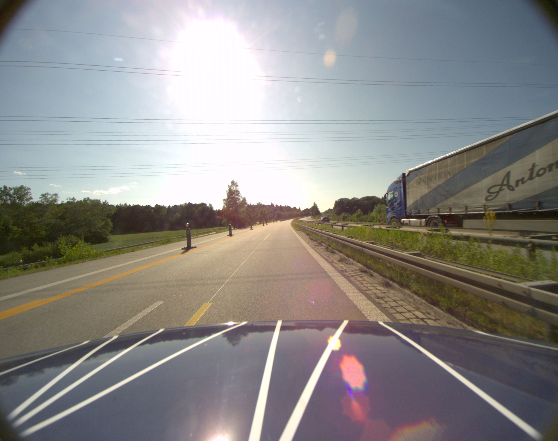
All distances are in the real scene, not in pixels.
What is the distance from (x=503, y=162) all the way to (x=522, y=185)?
3.56ft

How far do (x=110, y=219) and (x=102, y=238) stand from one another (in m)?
7.54

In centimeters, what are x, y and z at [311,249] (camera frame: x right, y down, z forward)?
(168, 144, 1044)

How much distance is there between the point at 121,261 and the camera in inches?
347

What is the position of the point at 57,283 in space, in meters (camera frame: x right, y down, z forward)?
(-6.54, 1.79, 5.76)

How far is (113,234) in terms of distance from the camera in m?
74.4

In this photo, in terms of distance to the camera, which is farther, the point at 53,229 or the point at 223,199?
the point at 53,229

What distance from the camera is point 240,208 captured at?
48.3 m

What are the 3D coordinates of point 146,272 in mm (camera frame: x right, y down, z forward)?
(-4601, 1704, 6724)

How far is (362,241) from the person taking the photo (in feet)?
23.2

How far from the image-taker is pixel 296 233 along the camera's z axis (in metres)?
22.4

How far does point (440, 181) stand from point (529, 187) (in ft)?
11.7

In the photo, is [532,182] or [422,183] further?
[422,183]

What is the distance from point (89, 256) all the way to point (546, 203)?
68.1 feet

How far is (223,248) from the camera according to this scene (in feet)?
38.7

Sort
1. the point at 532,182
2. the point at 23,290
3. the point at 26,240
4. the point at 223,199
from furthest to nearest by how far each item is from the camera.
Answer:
the point at 26,240 → the point at 223,199 → the point at 532,182 → the point at 23,290

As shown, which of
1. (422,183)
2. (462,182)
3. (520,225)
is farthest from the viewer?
(422,183)

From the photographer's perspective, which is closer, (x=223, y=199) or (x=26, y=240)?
(x=223, y=199)

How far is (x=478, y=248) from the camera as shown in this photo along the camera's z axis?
3530 millimetres

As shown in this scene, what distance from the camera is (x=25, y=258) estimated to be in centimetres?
2337

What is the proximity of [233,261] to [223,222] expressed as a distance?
43150 millimetres

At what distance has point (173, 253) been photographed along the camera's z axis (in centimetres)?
1057

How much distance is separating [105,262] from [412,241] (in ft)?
39.5
